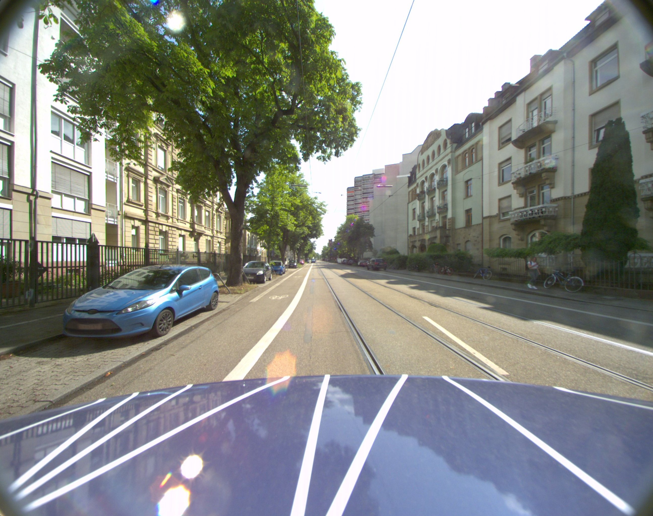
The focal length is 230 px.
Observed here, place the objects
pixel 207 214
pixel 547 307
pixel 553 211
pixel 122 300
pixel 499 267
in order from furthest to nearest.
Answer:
pixel 207 214
pixel 499 267
pixel 553 211
pixel 547 307
pixel 122 300

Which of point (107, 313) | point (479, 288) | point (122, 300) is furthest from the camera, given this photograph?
point (479, 288)

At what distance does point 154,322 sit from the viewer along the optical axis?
15.3 feet

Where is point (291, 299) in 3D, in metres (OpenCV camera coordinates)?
(-1.50, 1.63, 9.52)

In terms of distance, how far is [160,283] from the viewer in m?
6.57

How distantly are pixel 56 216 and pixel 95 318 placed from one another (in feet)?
45.4

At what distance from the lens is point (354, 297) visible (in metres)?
9.90

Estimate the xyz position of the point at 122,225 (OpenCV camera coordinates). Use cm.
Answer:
(-1490, -257, 1660)

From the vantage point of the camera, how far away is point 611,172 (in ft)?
32.0

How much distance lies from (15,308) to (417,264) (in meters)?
28.2

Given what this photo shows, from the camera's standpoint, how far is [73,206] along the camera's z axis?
13526mm

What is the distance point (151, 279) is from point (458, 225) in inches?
1240

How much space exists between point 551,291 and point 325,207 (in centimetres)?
2044

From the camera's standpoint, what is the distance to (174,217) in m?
22.7

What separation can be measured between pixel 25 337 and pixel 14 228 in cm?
1079

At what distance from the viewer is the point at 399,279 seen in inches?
711

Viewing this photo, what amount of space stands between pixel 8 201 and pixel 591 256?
2652 cm

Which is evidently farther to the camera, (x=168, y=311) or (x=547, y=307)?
(x=547, y=307)

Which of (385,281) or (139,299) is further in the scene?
(385,281)

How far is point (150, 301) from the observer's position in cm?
474

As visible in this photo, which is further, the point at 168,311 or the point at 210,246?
the point at 210,246

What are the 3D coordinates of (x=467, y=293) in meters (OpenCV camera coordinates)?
(6.75, 1.59, 11.03)

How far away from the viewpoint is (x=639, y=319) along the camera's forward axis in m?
6.47
